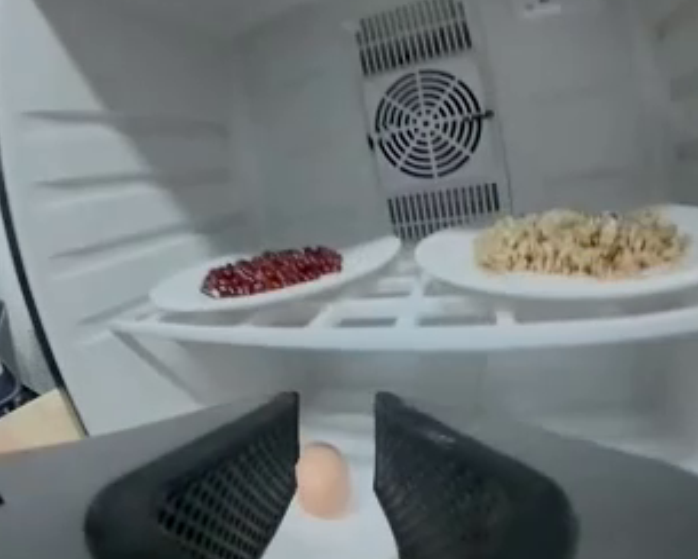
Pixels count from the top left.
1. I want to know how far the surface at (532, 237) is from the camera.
14cm
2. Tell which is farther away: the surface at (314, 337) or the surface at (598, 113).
The surface at (598, 113)
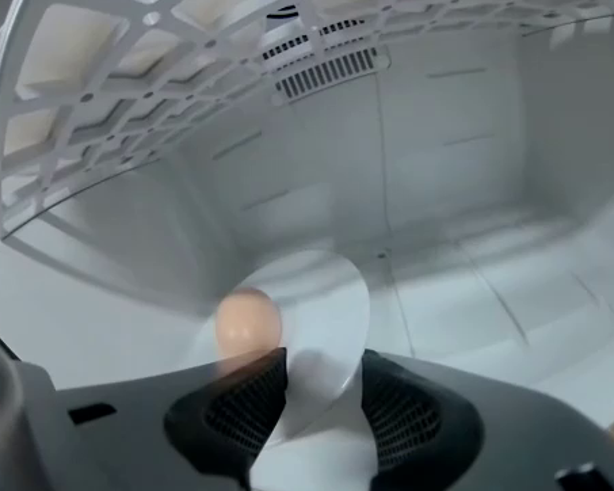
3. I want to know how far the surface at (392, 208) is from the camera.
19cm
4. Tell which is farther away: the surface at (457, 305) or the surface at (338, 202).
The surface at (338, 202)
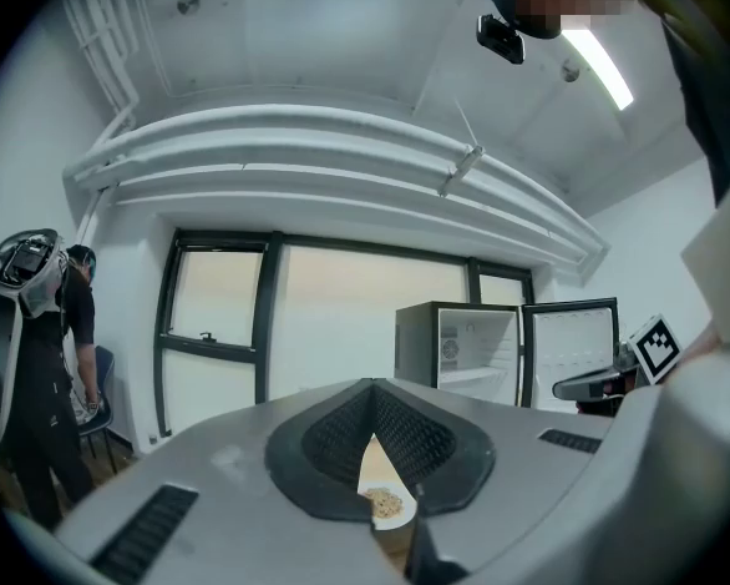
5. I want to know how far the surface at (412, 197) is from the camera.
120cm
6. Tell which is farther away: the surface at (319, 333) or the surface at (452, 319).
The surface at (319, 333)
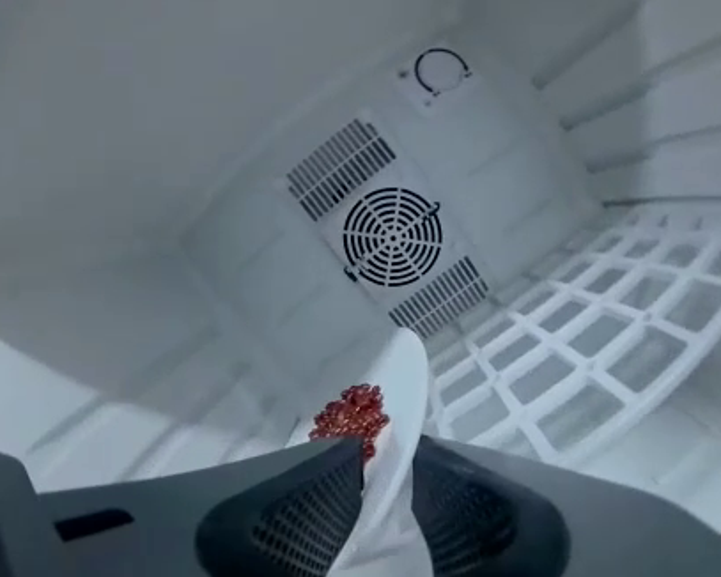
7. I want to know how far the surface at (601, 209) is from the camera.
18cm
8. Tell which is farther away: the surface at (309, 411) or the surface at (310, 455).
The surface at (309, 411)
